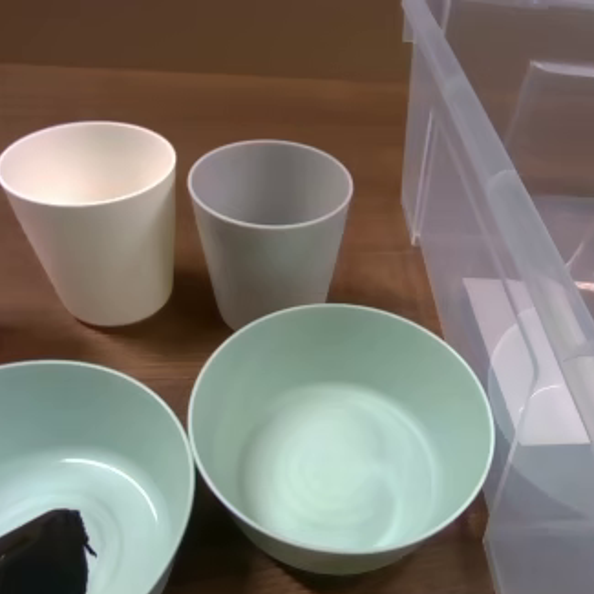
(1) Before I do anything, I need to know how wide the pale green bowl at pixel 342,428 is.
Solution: 11.4 centimetres.
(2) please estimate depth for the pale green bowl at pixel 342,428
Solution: 28.1 centimetres.
